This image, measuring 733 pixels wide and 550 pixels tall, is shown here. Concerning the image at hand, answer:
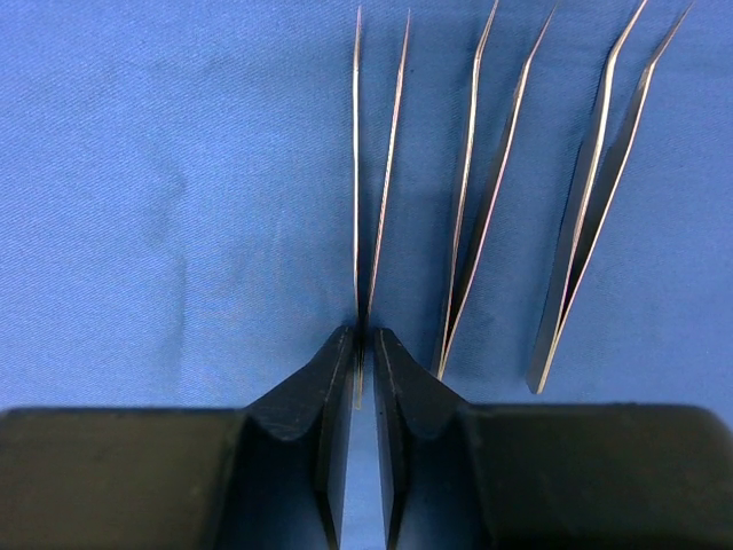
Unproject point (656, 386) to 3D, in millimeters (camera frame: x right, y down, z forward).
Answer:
(105, 41, 160)

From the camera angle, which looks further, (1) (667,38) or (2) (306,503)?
(1) (667,38)

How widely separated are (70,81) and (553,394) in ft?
0.576

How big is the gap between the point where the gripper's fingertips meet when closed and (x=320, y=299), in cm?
1.7

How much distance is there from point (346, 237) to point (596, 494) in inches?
4.28

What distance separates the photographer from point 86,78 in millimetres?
112

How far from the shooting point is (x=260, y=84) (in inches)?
4.51

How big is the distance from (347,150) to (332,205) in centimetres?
1.6

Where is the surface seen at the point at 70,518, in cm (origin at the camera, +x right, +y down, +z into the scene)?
(-1.9, 1.6, 2.9)

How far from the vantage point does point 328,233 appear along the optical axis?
5.20 inches

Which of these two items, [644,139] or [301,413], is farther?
[644,139]

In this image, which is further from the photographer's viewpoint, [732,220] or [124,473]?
[732,220]

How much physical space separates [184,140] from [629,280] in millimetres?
139

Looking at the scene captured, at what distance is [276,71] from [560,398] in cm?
14.2

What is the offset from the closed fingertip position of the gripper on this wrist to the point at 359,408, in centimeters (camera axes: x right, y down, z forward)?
(0.1, 2.9, 1.0)

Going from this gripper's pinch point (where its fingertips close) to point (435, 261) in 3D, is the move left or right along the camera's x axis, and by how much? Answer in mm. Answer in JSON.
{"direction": "right", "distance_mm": 25}

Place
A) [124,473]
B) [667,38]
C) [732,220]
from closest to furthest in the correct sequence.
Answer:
[124,473]
[667,38]
[732,220]

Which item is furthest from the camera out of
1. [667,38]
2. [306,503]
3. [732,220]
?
[732,220]

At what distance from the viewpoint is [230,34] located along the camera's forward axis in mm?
110

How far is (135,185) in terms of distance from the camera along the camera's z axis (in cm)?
12.4

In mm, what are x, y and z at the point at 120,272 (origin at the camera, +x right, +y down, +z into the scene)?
(-73, 0, 135)

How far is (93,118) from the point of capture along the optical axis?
11.6cm

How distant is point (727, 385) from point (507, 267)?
100 mm

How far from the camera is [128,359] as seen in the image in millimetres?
148

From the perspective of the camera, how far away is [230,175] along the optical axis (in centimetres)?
12.4

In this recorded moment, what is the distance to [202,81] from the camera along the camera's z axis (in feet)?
0.374

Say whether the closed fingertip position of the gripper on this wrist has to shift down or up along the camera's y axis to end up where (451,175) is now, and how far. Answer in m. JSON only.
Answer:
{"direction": "up", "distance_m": 0.046}
